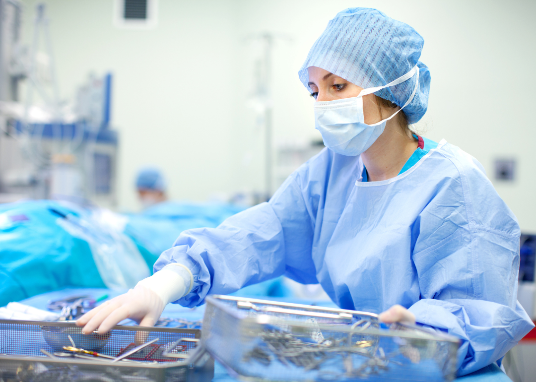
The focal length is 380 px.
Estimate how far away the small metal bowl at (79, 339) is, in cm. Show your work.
Edge pixels: (42, 333), (110, 336)
Real size ≈ 12.3 cm
Apparent size = √((110 - 42)² + (336 - 333)²) = 68 px
Distance = focal length · real size / apparent size = 380 · 12.3 / 68 = 68.7 cm
